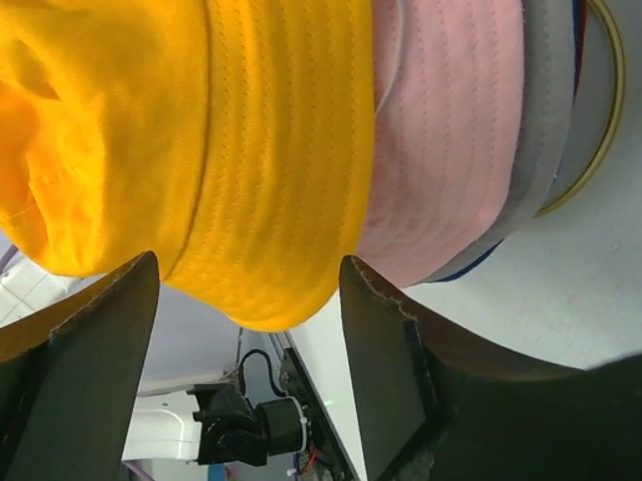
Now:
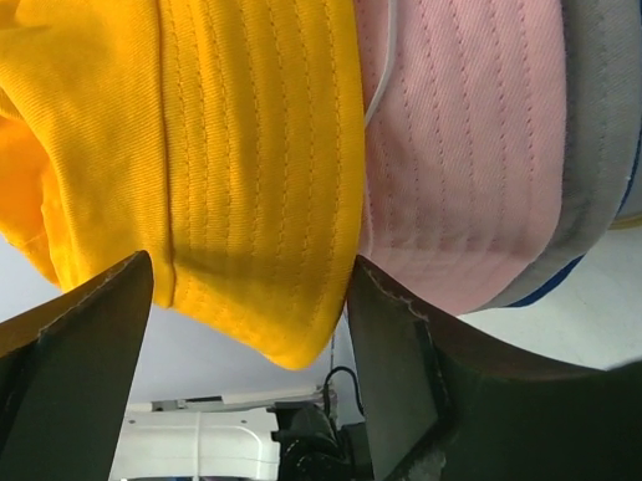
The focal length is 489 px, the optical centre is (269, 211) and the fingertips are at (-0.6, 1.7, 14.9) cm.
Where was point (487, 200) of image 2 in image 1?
[452, 189]
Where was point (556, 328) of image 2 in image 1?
[462, 303]
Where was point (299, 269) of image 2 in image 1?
[313, 241]
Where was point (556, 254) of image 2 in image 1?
[491, 234]
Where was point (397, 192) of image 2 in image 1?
[383, 180]
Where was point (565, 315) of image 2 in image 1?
[470, 291]
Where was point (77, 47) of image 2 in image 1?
[125, 36]
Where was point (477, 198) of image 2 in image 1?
[445, 187]
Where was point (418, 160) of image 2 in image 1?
[405, 155]
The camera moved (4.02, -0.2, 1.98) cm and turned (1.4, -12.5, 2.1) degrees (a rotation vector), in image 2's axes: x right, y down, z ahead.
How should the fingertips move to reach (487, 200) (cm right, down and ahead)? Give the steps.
In image 1: (452, 189)
Lens distortion: small
Corrected for the turn = (452, 189) rotated by (-1.4, 12.5, -2.1) degrees = (586, 190)
Parallax in x = 586 − 487 = 99 px
Pixels from centre = 586 − 269 = 317 px
Depth = (focal length × move right − pixels from centre × move ahead) / parallax = (489 × 4.02 − 317 × 1.98) / 99 = (1965.78 − 627.66) / 99 = 1338.12 / 99 = 13.5 cm
Right of the camera = (x − centre x) × depth / focal length = (487 − 269) × 13.5 / 489 = 6.0 cm
Down from the camera = (y − centre y) × depth / focal length = (200 − 211) × 13.5 / 489 = -0.3 cm
From the fingertips = (right, down, depth) − fingertips = (6.0, -0.3, 13.5) − (-0.6, 1.7, 14.9) = (6.6, -2.0, -1.4) cm
Would the fingertips close on that exact spot? no
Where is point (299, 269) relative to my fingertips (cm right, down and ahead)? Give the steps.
In image 1: (313, 241)
Lens distortion: small
Corrected for the turn = (313, 241) rotated by (-1.4, 12.5, -2.1) degrees = (426, 251)
Parallax in x = 426 − 299 = 127 px
Pixels from centre = 426 − 269 = 157 px
Depth = (focal length × move right − pixels from centre × move ahead) / parallax = (489 × 4.02 − 157 × 1.98) / 127 = (1965.78 − 310.86) / 127 = 1654.92 / 127 = 13.0 cm
Right of the camera = (x − centre x) × depth / focal length = (299 − 269) × 13.0 / 489 = 0.8 cm
Down from the camera = (y − centre y) × depth / focal length = (269 − 211) × 13.0 / 489 = 1.5 cm
From the fingertips = (right, down, depth) − fingertips = (0.8, 1.5, 13.0) − (-0.6, 1.7, 14.9) = (1.4, -0.2, -1.9) cm
Would the fingertips close on that exact spot? maybe
